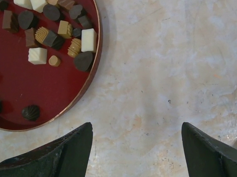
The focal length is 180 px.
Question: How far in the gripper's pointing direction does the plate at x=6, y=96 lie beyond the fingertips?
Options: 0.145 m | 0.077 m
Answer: 0.145 m

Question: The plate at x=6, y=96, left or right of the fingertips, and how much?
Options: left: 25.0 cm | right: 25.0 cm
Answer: left: 25.0 cm

